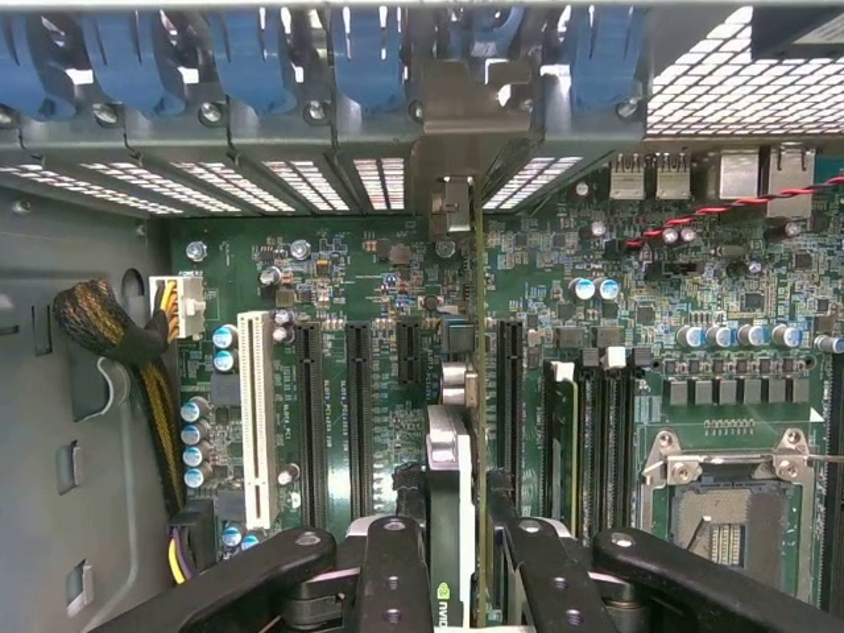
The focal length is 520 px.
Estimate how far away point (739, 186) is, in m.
0.184
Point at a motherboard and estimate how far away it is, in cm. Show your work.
Pixel: (657, 376)
Edge pixels: (178, 347), (829, 397)
Size in the image = √((829 − 178)² + (397 − 347)²) = 653 px
Actual size ≈ 27.4 cm
Distance from the camera = focal length × actual size ÷ size in the image = 520 × 27.4 ÷ 653 = 21.8 cm
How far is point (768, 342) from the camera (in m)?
0.215
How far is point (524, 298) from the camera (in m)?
0.213
